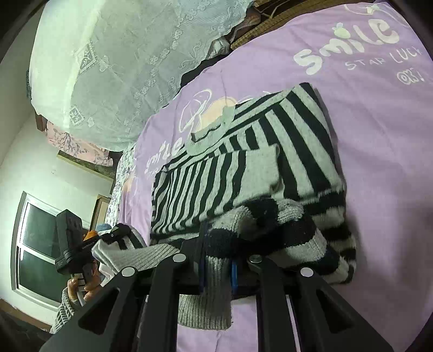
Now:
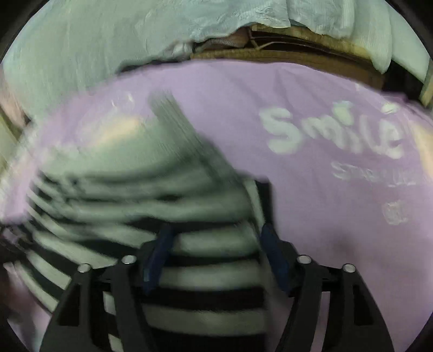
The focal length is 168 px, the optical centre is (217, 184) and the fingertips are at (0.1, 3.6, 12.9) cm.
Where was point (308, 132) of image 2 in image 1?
[325, 55]
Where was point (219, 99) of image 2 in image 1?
[266, 63]
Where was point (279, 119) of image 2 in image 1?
[306, 56]
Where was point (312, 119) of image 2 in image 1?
[325, 46]
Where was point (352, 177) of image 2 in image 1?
[365, 66]
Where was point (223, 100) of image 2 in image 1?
[269, 62]
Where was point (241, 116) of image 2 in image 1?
[284, 66]
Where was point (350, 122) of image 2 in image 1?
[349, 35]
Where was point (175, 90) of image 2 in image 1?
[235, 71]
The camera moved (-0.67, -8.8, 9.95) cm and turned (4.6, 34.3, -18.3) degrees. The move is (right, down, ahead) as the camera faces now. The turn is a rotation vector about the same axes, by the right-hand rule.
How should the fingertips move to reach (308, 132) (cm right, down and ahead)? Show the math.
In image 1: (325, 55)
Lens distortion: too large to triangulate
Depth ≈ 17.5 cm
Right of the camera ≈ 11.0 cm
Down from the camera ≈ -6.2 cm
Offset = (right, down, depth) - fingertips = (11.0, -6.2, 17.5) - (0.1, 3.6, 12.9) = (10.9, -9.8, 4.6) cm
Between the fingers? no
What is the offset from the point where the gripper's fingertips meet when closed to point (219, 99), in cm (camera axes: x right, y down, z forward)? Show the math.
In image 1: (266, 63)
Lens distortion: too large to triangulate
Depth ≈ 22.2 cm
Right of the camera ≈ 0.2 cm
Down from the camera ≈ -12.3 cm
Offset = (right, down, depth) - fingertips = (0.2, -12.3, 22.2) - (0.1, 3.6, 12.9) = (0.1, -15.9, 9.3) cm
Between the fingers? no
